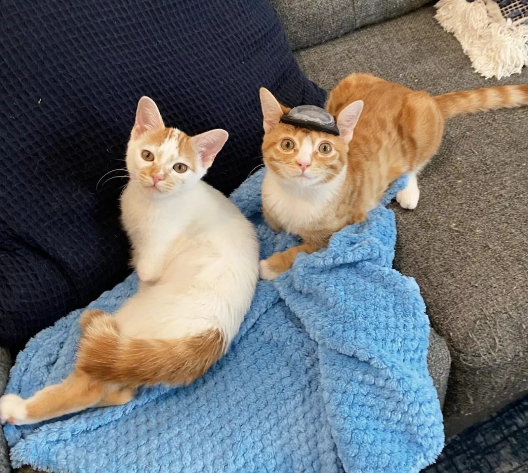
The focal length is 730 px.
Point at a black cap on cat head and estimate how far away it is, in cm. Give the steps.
Location: (311, 119)
Opposite edges: (284, 113), (337, 125)
Size in the image = √((337 - 284)² + (125 - 113)²) = 54 px
True size ≈ 5.7 cm
Distance from the camera = focal length · true size / size in the image = 730 · 5.7 / 54 = 77.1 cm
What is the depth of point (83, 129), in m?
0.797
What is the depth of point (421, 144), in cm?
89.5
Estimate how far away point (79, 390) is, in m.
0.721
